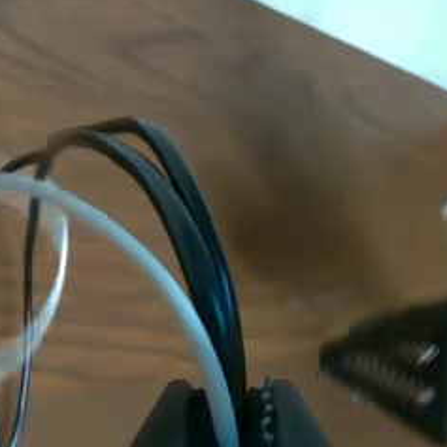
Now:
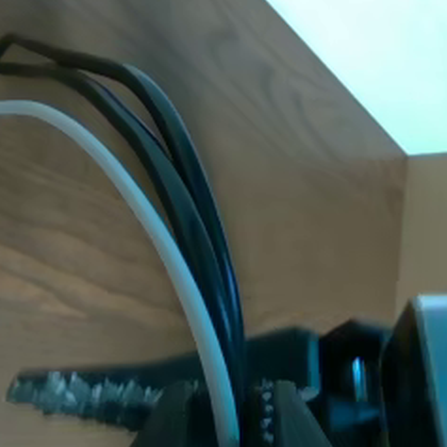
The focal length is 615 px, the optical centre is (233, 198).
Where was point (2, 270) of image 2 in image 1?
[114, 349]
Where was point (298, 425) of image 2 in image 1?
on the gripper
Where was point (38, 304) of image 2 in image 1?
[157, 369]
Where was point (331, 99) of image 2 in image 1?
[377, 79]
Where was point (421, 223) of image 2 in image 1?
out of view
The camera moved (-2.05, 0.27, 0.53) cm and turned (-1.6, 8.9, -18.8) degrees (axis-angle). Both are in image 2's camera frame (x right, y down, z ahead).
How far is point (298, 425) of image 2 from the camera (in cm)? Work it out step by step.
Same point in image 1: it moves with the camera, so can't triangulate
Depth by eye ~ 7.7 cm
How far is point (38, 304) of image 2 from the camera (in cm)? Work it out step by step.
Same point in image 1: (157, 369)
Lens distortion: small
Without the rotation = (157, 369) rotated by (1.6, -8.9, 18.8) degrees = (9, 307)
Disparity in x = 9 - 38 = -29 px
Pixels from centre = 9 - 233 = -224 px
Depth = (focal length * move right - pixels from centre * move ahead) / disparity = (615 * (-2.05) - (-224) * 0.53) / (-29) = (-1260.75 - (-118.72)) / (-29) = -1142.03 / (-29) = 39.4 cm
